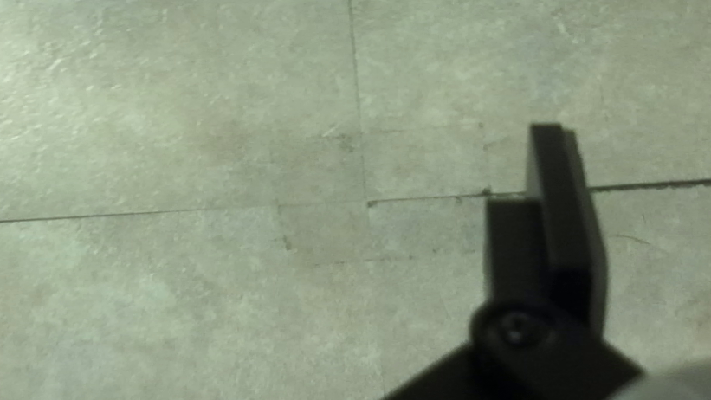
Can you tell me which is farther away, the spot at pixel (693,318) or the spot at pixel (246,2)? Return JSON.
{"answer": "spot at pixel (693,318)"}

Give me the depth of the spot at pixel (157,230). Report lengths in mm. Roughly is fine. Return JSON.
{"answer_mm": 319}

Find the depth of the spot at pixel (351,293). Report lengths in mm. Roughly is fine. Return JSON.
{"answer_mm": 332}

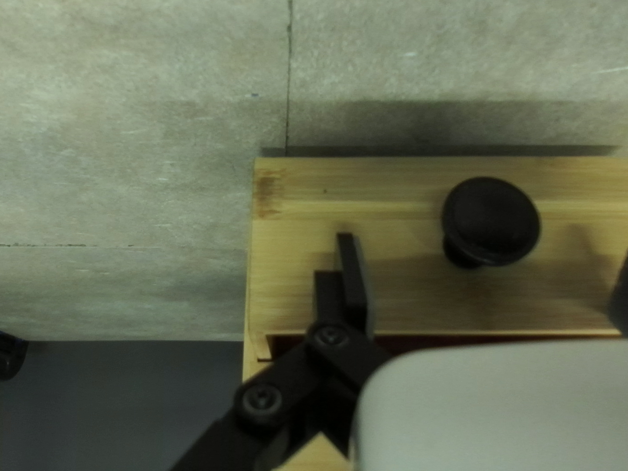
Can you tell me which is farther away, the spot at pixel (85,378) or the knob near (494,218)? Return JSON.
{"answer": "spot at pixel (85,378)"}

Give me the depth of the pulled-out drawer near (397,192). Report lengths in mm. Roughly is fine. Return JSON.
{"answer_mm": 178}

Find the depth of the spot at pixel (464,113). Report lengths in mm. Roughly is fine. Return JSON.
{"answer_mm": 178}

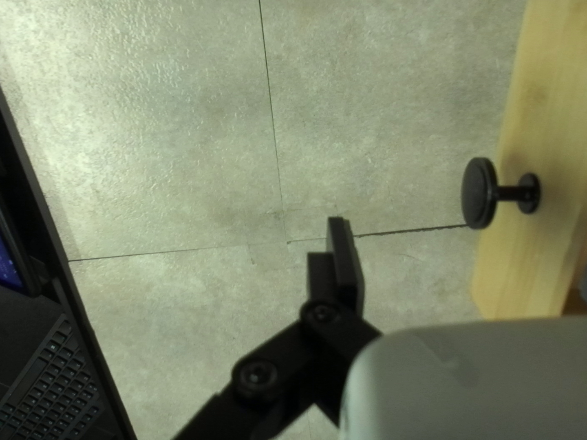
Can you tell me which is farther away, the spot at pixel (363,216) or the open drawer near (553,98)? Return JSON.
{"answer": "spot at pixel (363,216)"}

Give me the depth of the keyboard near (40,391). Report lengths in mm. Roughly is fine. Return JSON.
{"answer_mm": 624}

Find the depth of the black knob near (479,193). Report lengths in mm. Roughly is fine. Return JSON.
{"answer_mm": 182}

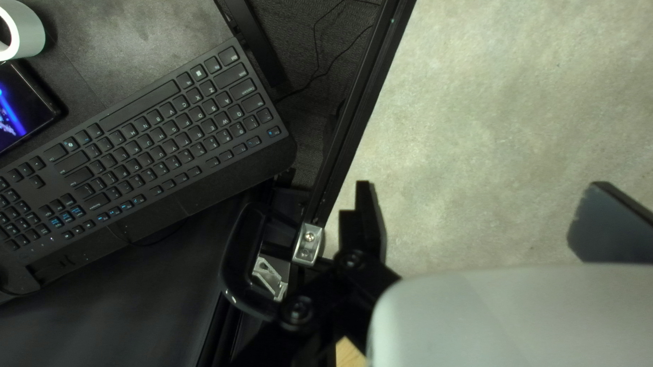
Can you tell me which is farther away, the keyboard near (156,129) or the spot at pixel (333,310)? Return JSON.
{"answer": "keyboard near (156,129)"}

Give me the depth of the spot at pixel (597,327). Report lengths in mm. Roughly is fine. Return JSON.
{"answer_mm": 67}

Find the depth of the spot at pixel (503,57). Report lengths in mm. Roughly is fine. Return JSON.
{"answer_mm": 261}

